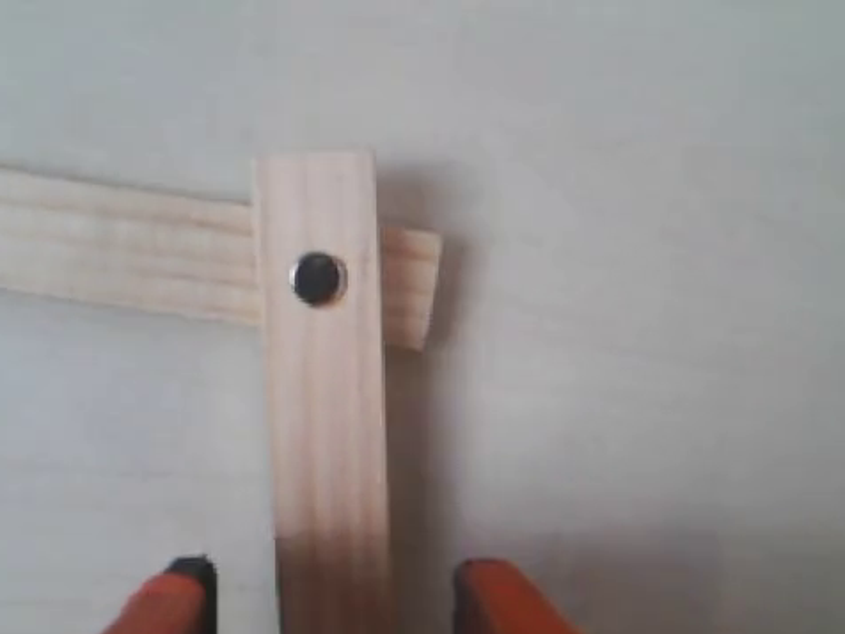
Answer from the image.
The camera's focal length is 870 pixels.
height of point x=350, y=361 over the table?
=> Its height is 20 millimetres.
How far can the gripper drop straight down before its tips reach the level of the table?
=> I'd estimate 22 millimetres.
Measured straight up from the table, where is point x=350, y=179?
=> It's 20 millimetres up.
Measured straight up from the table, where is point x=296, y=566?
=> Its height is 24 millimetres.
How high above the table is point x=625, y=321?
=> Its height is 0 millimetres.
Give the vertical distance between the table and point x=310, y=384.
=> Its height is 20 millimetres.
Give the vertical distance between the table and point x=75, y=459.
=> It's 0 millimetres up.
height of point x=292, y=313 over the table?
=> Its height is 19 millimetres.
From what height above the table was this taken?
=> The camera is at 139 millimetres.
